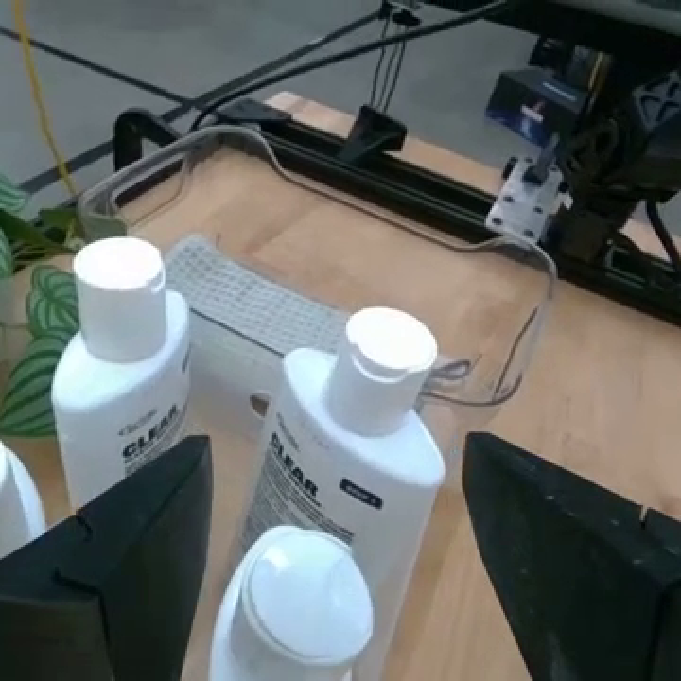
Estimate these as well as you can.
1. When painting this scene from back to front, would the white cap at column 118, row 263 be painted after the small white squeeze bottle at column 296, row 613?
no
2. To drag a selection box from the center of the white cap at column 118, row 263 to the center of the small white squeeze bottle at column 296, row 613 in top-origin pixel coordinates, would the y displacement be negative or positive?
positive
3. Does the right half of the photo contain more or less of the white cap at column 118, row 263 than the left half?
less
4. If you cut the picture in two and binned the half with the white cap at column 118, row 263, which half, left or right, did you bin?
left
